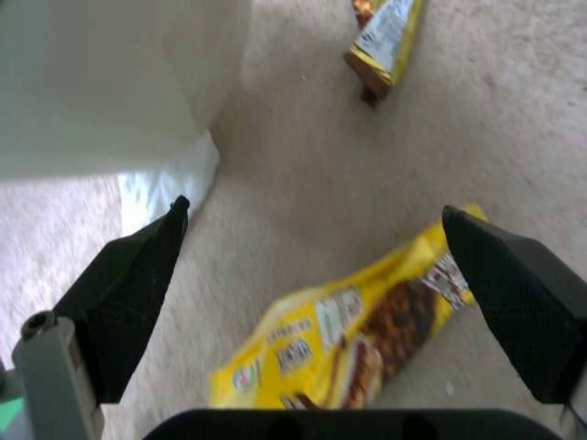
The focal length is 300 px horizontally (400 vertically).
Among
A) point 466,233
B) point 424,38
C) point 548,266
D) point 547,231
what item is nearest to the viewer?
point 548,266

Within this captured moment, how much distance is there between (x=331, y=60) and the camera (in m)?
0.264

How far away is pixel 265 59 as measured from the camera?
0.280 meters

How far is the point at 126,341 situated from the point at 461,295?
0.600ft

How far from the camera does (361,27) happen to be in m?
0.268

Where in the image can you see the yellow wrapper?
[343,330]

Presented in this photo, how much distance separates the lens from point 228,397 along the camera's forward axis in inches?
7.70

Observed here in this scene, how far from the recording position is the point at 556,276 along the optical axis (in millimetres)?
78

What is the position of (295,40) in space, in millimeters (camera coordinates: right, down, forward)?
(2, -126, 277)

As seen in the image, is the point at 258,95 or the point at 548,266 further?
the point at 258,95

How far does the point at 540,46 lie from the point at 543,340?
0.203 metres

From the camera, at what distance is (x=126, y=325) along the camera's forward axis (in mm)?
84

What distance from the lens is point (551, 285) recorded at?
0.248 ft

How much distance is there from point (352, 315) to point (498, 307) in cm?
11.0

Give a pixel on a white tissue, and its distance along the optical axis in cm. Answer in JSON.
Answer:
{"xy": [168, 181], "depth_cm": 26.2}

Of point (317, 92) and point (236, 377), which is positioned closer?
point (236, 377)

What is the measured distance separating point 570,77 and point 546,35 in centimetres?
2.9

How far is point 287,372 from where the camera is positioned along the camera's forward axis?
194 mm

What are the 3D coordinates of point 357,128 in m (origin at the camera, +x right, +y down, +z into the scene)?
(0.053, -0.057, 0.246)
